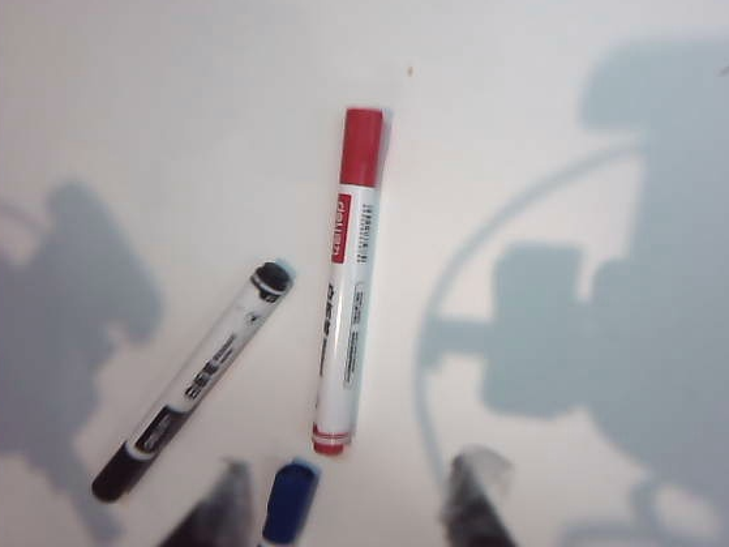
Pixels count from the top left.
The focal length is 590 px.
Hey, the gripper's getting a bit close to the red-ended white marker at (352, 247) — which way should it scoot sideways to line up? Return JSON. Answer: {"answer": "left"}
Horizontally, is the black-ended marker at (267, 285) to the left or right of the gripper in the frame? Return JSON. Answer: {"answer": "left"}
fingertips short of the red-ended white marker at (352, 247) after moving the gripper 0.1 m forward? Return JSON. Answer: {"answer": true}
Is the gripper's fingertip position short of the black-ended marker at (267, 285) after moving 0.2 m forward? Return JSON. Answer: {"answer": false}
